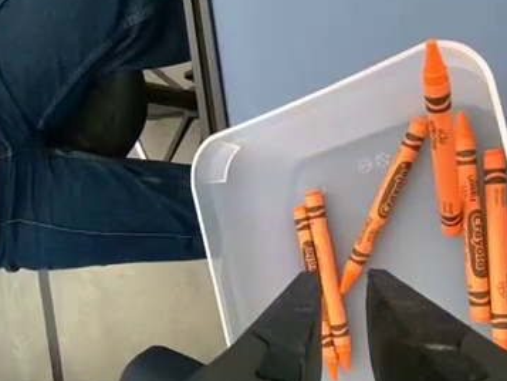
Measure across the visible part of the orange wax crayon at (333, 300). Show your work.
True size: about 9.3 cm
Edge pixels: (312, 190), (347, 369)
Size in the image = sqrt((347 - 312)^2 + (369 - 190)^2) = 182 px
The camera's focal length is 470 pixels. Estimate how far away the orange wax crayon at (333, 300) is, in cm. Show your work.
Distance from the camera = focal length * true size / size in the image = 470 * 9.3 / 182 = 24.0 cm
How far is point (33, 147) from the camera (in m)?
0.654
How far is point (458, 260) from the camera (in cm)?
20.9
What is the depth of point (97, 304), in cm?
159.7
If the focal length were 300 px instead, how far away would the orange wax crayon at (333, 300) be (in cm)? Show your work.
Distance from the camera = focal length * true size / size in the image = 300 * 9.3 / 182 = 15.3 cm
